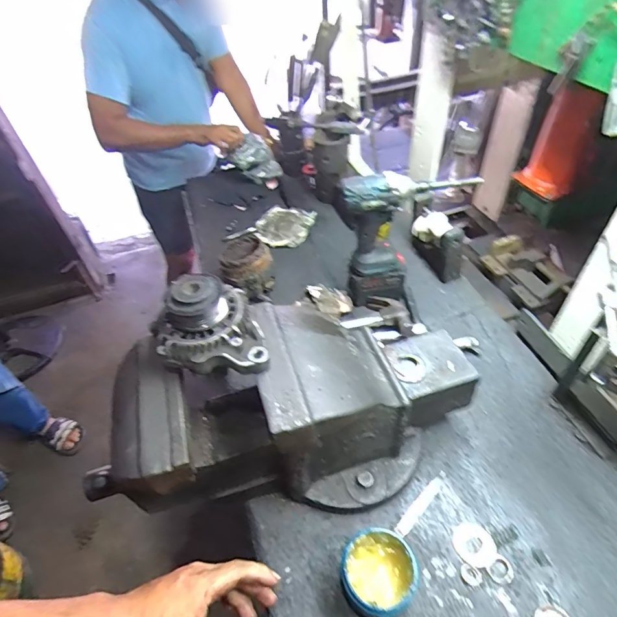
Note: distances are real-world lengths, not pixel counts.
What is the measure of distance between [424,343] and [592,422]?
0.319 metres

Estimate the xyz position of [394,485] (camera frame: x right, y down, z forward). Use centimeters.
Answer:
(13.0, 26.8, 63.0)

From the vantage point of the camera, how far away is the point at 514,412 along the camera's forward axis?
737mm

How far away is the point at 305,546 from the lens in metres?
0.604

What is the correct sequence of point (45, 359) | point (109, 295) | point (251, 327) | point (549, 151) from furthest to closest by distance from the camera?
point (109, 295) → point (45, 359) → point (549, 151) → point (251, 327)

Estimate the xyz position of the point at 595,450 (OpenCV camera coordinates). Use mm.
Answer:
(462, 229, 668)

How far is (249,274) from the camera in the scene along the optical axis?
2.996 feet

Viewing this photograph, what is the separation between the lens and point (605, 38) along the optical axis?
2.106 ft

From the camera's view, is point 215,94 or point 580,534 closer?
point 580,534

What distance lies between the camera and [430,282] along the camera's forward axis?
959mm

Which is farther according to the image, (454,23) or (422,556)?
(454,23)

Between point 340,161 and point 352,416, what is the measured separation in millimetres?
736

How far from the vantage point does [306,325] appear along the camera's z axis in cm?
56.3

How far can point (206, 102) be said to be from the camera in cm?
141.8

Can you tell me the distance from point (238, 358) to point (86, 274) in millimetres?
1892

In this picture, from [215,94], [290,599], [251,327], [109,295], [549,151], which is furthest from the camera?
[109,295]

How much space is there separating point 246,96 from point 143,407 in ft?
4.400

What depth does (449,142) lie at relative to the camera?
231.0 centimetres

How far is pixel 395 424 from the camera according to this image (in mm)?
577

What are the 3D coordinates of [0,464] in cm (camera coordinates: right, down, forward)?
(-112.8, 57.1, 151.9)

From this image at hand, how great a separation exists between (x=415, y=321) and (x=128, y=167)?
1.067 metres

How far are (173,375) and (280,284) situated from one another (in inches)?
22.85

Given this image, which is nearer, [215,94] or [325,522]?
[325,522]
